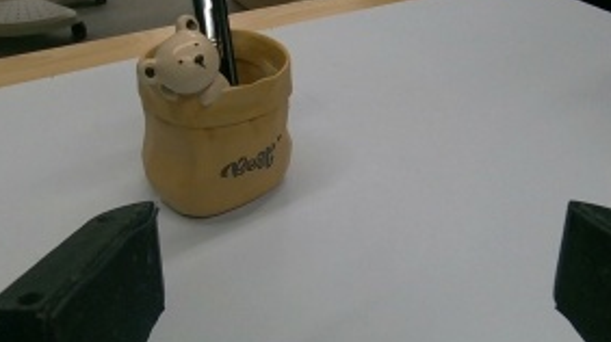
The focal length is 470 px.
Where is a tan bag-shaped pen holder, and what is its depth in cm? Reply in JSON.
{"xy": [217, 143], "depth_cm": 23.4}
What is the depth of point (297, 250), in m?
0.252
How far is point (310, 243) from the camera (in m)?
0.256
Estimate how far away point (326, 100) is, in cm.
36.9
